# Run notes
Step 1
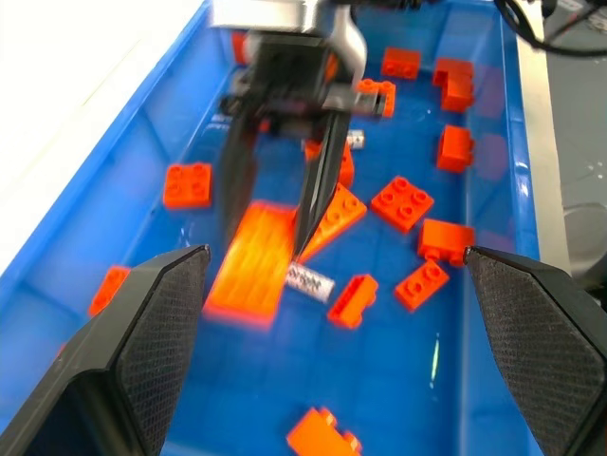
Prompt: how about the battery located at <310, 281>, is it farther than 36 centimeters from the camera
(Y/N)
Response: N

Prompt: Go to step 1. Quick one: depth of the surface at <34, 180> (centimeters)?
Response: 27.0 centimeters

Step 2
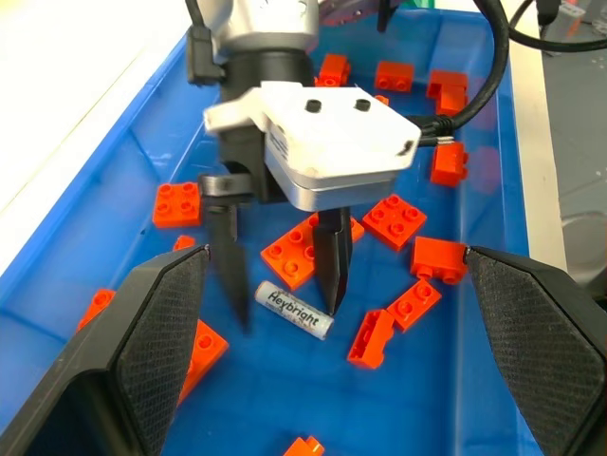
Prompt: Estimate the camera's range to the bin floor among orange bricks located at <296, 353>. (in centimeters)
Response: 20.3 centimeters

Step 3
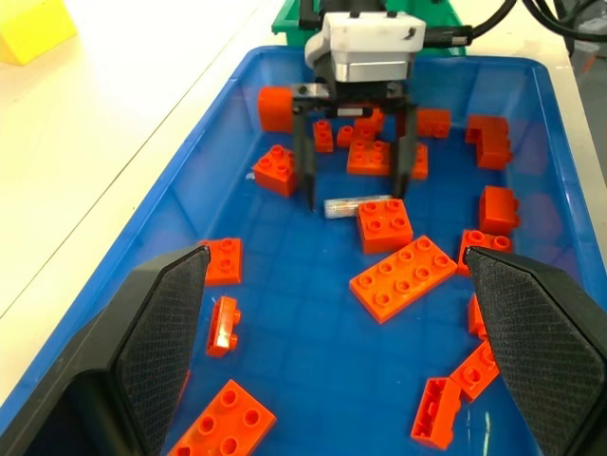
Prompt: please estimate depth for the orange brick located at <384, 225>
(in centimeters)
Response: 23.6 centimeters

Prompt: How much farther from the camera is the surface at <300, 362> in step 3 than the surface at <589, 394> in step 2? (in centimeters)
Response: 14.6 centimeters

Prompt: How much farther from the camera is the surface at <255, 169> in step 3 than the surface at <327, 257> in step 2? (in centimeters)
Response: 7.7 centimeters

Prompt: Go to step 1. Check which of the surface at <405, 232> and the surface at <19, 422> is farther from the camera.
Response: the surface at <405, 232>

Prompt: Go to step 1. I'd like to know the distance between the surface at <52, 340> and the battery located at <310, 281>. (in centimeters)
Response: 13.5 centimeters

